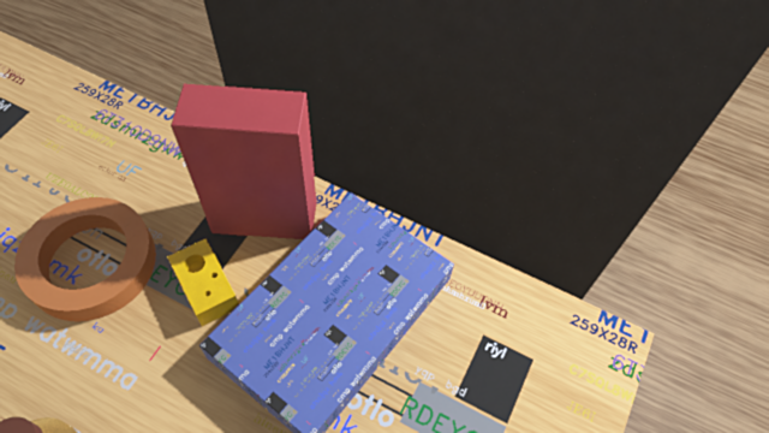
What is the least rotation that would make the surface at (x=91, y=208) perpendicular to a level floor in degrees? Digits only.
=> 88
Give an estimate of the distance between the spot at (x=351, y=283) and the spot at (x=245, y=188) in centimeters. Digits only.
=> 12.2
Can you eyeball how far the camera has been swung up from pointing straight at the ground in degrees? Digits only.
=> 32
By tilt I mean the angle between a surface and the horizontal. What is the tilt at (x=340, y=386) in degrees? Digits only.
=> 0
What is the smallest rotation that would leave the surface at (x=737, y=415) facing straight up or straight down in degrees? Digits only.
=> 0
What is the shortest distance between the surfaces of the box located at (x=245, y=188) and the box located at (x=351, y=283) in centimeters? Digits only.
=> 0.7
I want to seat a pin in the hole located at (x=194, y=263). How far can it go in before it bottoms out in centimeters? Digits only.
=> 1.4
